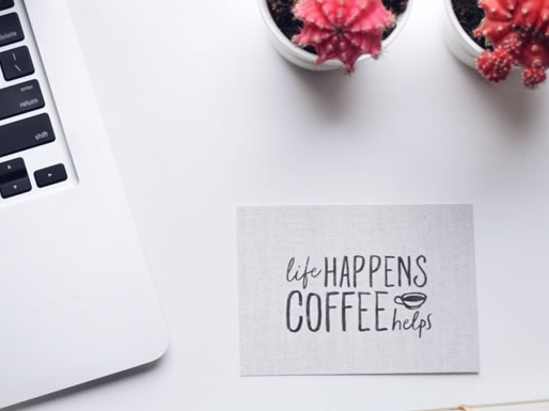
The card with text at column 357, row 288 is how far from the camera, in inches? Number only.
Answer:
24.5
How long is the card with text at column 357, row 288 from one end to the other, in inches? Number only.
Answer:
5.1
